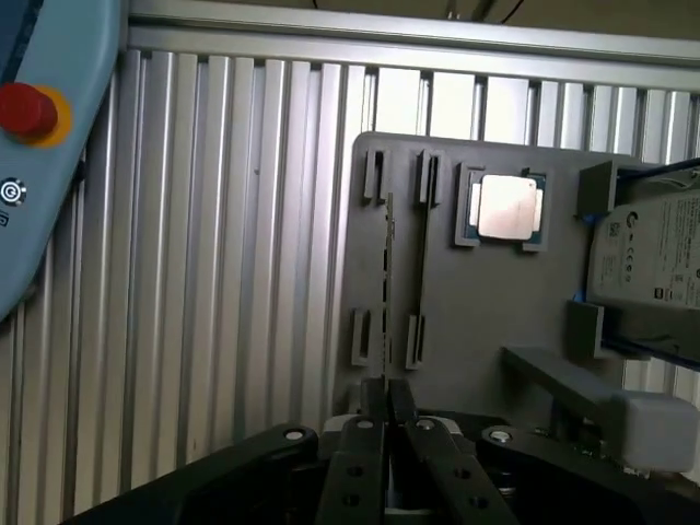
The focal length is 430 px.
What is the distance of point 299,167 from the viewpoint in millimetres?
308

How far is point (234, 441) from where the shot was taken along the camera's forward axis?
12.20 inches

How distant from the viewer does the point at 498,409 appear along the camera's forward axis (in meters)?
0.306

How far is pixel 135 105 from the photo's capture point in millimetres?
302

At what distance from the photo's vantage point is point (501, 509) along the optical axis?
71 mm

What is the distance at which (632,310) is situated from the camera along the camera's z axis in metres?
0.253

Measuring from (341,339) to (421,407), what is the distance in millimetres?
74

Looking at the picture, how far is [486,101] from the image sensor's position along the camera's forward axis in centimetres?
31.0

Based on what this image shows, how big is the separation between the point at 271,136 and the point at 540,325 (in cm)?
23.5

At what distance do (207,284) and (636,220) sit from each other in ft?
0.922

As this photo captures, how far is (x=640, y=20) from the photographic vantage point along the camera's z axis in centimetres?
34.4

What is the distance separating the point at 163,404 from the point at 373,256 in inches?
7.24

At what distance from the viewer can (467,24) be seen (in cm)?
30.8

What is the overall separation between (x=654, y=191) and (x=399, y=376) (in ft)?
0.633

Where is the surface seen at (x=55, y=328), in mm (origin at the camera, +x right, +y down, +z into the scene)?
(-209, 44, 304)

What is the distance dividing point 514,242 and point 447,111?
0.346 ft

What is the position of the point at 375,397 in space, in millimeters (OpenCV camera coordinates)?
(8, 40, 134)

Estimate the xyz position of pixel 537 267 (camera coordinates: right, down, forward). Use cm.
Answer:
(13.4, 0.0, 30.4)

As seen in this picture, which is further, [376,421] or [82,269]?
[82,269]
